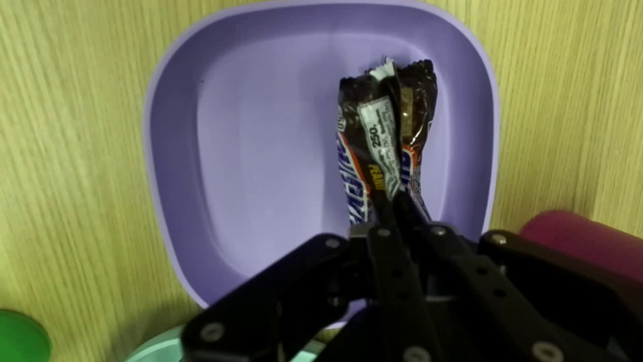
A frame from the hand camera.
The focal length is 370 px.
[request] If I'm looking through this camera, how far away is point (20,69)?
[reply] Depth: 18.6 centimeters.
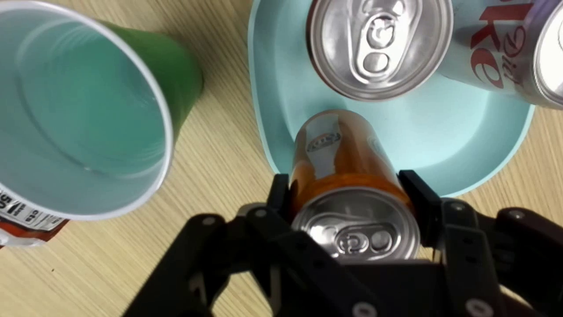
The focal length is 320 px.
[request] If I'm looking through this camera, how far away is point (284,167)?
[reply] Depth: 24.2 centimeters.
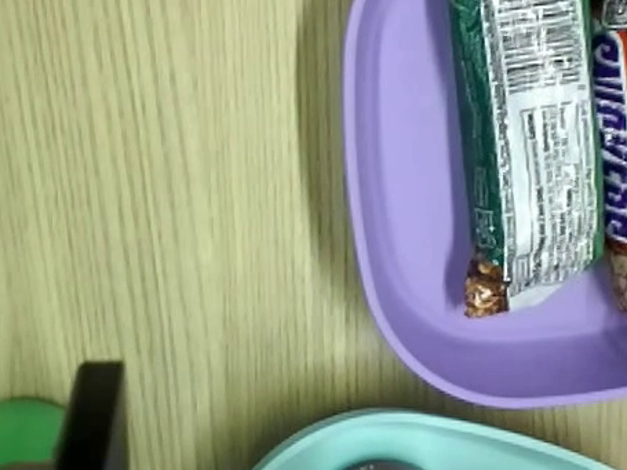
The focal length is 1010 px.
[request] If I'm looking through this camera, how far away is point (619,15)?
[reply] Depth: 34.4 centimeters.
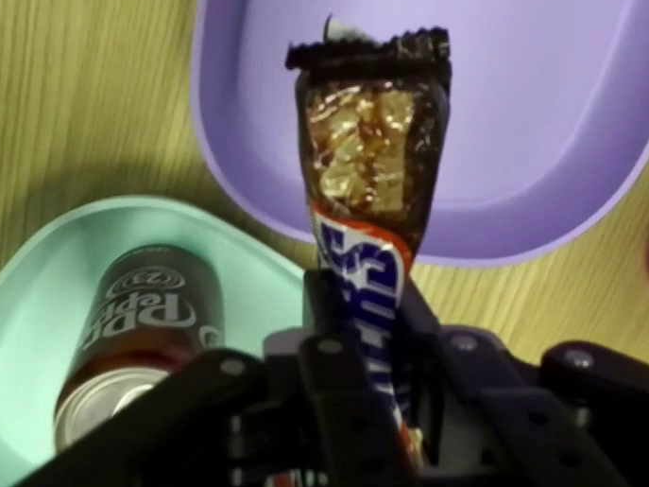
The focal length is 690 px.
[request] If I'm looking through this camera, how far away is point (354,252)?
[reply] Depth: 15.1 centimeters.
